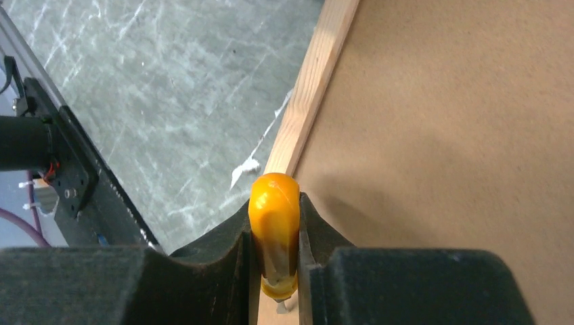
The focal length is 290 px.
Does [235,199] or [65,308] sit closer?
[65,308]

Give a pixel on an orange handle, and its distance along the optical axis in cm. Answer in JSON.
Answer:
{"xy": [274, 233], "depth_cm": 9.4}

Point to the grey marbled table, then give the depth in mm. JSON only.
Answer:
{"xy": [168, 88], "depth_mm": 250}

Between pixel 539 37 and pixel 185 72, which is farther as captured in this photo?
pixel 185 72

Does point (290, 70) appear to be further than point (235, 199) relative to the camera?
No

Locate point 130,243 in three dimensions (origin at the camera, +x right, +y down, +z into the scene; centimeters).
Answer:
(-16.2, 8.2, 29.2)

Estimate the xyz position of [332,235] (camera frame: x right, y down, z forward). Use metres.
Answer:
(0.012, 0.022, 0.088)

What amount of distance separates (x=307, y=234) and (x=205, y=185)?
0.163 m

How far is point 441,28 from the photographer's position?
0.135m

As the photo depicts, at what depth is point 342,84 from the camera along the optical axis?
0.526 ft

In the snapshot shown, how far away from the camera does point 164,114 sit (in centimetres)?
25.5

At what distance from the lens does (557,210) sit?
0.383 ft

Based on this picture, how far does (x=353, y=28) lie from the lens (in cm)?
15.6

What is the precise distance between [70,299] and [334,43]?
0.502 ft

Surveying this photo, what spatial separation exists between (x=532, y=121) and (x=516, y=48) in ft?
0.102

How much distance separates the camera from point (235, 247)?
0.254 feet

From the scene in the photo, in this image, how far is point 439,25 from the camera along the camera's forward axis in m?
0.135

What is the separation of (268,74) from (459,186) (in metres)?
0.132

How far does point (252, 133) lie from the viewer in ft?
0.678
